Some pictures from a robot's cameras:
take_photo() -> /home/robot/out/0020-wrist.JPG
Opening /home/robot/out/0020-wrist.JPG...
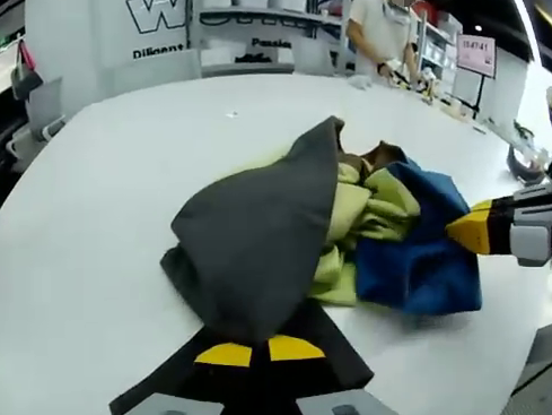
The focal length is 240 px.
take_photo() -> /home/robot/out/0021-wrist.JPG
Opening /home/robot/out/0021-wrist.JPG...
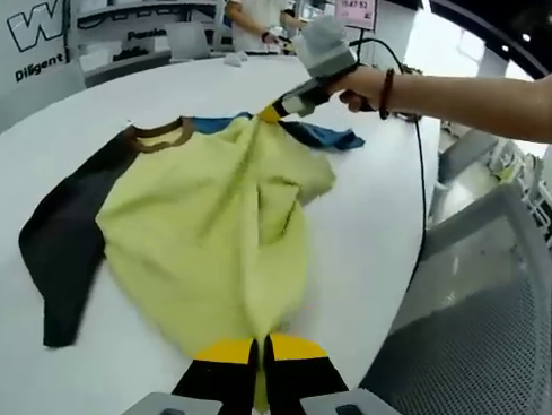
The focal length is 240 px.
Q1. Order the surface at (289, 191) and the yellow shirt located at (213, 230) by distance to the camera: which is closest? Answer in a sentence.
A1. It looks like the yellow shirt located at (213, 230) is nearer.

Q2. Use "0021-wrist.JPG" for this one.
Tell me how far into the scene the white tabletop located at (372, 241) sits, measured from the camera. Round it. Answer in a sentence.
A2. The camera is 29 cm from the white tabletop located at (372, 241).

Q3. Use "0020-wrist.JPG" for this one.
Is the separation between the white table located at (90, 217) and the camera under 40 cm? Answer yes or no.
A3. yes

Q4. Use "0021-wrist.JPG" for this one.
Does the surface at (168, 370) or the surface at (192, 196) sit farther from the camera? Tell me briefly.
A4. The surface at (192, 196), I'd say.

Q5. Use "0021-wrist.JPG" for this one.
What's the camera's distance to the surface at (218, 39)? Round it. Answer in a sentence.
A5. The depth is 215 cm.

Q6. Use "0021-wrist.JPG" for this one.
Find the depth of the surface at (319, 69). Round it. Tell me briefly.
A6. Maybe 27 cm.

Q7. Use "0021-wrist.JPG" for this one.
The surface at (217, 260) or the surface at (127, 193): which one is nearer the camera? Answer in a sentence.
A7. The surface at (217, 260) is closest.

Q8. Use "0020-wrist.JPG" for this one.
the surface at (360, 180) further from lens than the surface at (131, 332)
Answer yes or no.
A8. yes

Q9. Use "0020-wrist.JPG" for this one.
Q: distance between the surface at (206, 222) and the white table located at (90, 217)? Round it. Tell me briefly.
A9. Around 17 cm.

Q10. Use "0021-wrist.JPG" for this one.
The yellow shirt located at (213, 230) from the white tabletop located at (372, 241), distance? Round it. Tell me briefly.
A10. Estimated: 20 cm.

